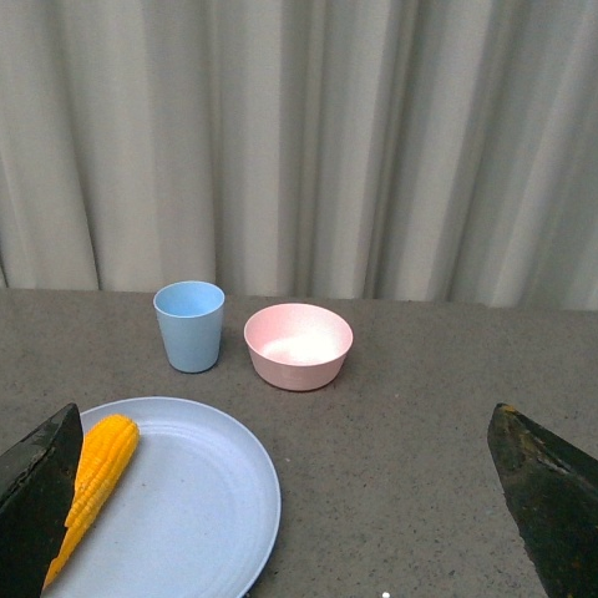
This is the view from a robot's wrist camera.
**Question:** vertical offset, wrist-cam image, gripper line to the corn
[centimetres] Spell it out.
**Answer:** Down: twenty-four centimetres.

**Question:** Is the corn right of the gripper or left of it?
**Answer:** Left.

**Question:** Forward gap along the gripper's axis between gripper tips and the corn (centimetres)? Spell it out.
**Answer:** Twenty-three centimetres.

